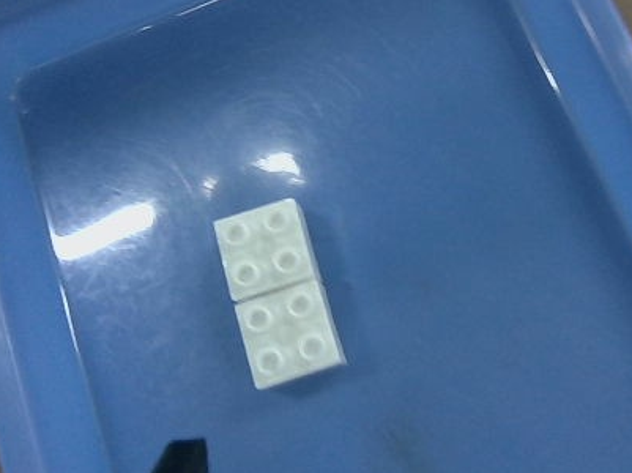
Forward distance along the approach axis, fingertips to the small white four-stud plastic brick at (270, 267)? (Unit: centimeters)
That'd be 11.3 centimeters.
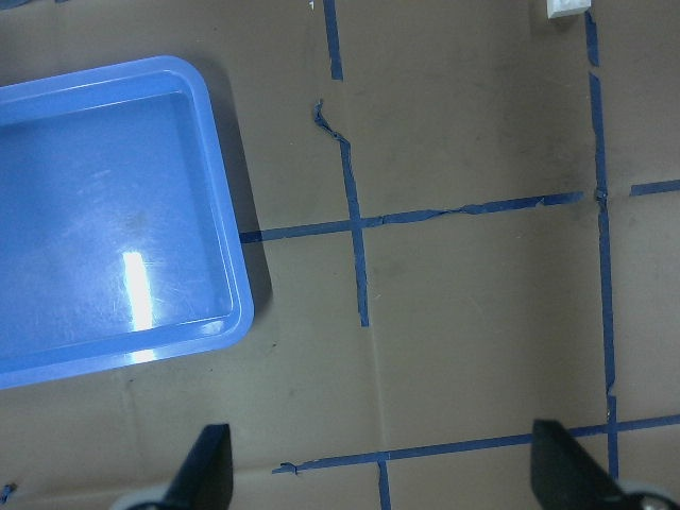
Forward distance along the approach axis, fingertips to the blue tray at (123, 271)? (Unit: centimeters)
That'd be 31.7 centimeters.
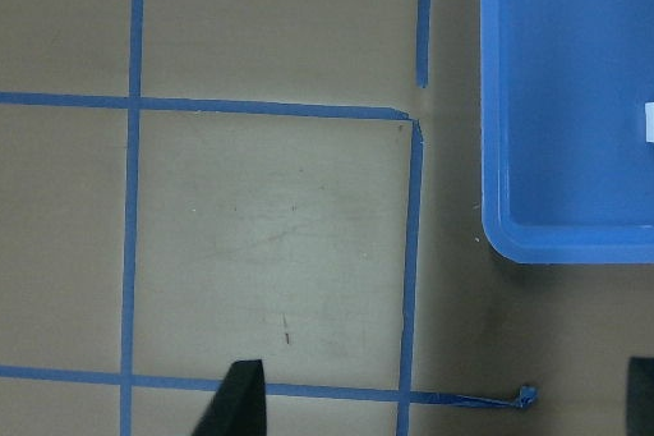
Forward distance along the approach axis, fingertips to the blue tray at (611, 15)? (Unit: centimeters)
That'd be 33.7 centimeters.
